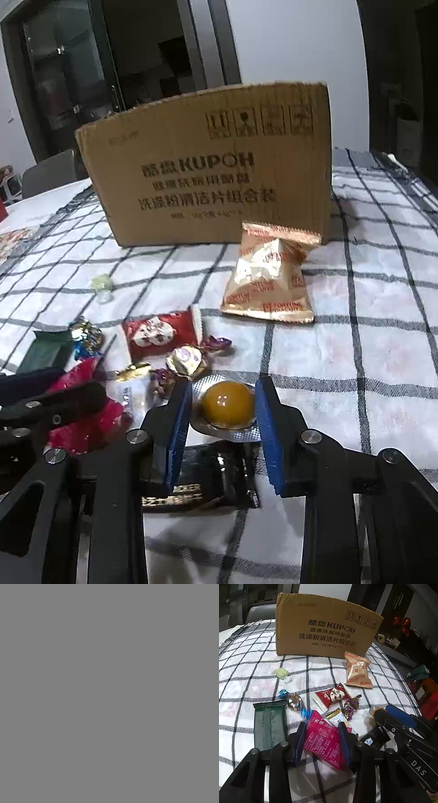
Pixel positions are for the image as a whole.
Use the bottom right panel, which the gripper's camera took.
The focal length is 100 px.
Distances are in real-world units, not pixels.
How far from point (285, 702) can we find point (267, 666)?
109 millimetres

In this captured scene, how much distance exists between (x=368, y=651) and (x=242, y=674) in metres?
0.410

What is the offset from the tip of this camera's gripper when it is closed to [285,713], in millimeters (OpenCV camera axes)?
(-52, -13, 8)

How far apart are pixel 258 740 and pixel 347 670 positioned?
0.220m

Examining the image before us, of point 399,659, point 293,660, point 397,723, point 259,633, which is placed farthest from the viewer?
point 399,659

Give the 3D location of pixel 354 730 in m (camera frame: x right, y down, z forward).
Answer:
(0.039, 0.055, 0.145)

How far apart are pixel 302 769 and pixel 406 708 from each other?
0.912ft

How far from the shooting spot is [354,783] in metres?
0.099

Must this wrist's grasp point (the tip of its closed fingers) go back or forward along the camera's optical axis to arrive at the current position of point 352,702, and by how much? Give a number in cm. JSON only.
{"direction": "forward", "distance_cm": 3.6}

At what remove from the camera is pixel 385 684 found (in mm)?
251

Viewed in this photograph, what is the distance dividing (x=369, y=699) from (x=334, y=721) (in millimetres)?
97

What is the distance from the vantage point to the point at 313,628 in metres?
0.177

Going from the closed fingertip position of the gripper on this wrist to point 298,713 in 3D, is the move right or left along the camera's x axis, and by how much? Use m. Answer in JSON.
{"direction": "left", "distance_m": 0.035}

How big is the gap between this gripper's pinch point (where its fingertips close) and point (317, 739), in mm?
27

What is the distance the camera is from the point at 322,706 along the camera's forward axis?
0.522ft

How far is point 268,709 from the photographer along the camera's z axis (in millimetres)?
124

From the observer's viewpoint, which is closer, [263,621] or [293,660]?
[293,660]

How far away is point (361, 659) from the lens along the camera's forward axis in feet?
0.716

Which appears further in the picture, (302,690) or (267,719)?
(302,690)

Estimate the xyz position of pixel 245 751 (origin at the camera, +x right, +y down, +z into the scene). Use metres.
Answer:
(-0.108, 0.076, 0.087)

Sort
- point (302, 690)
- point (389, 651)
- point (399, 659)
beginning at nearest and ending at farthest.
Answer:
point (302, 690), point (389, 651), point (399, 659)

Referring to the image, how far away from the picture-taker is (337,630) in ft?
0.621

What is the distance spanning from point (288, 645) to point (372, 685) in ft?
0.673

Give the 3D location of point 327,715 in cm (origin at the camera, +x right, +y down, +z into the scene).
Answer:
(-0.1, 3.2, 15.0)

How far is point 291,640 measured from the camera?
0.626 feet

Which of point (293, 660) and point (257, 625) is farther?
point (257, 625)

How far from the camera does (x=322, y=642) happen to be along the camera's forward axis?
211mm
